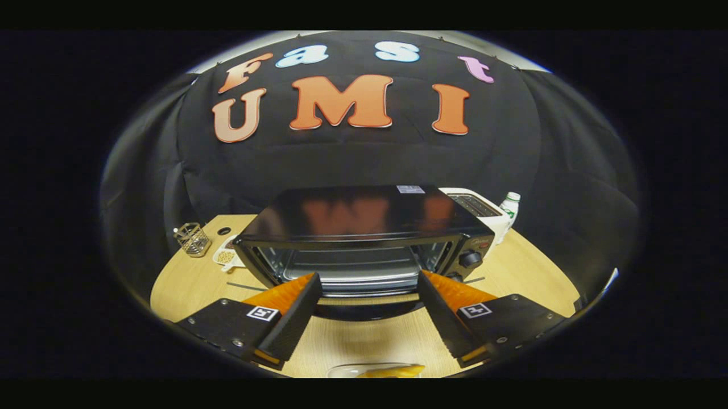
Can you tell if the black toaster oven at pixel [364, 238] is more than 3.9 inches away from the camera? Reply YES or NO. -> YES.
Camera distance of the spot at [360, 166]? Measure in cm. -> I'd estimate 74 centimetres.
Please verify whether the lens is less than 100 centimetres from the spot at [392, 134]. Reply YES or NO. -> YES.
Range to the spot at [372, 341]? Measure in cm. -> Estimated at 25 centimetres.
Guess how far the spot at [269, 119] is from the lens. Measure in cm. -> About 59 centimetres.
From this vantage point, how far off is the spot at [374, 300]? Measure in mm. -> It's 318 millimetres away.
